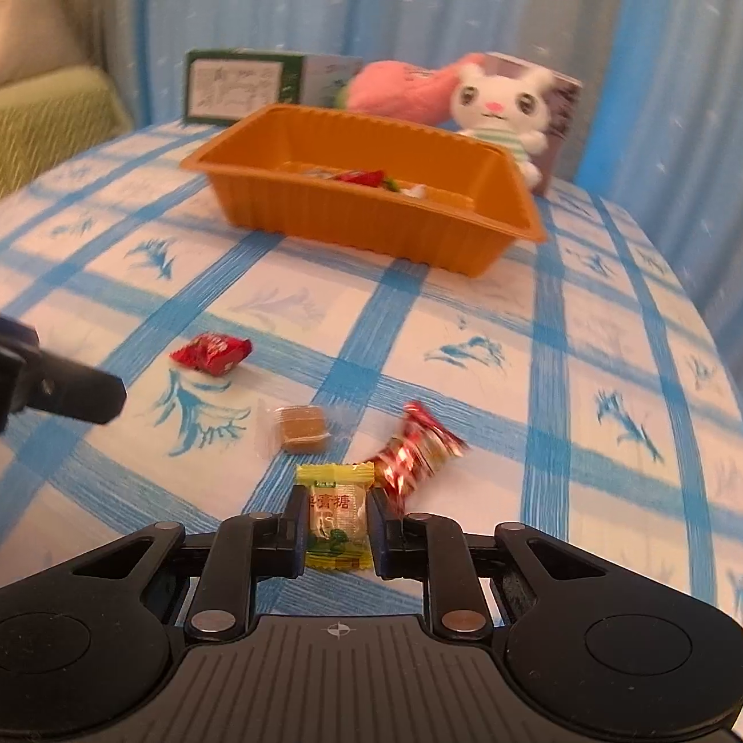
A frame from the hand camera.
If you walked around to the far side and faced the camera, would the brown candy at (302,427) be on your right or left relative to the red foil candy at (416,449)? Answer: right
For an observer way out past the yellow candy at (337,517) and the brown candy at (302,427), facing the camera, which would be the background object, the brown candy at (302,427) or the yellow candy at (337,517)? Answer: the yellow candy
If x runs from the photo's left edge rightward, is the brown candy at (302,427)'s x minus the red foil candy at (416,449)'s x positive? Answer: no
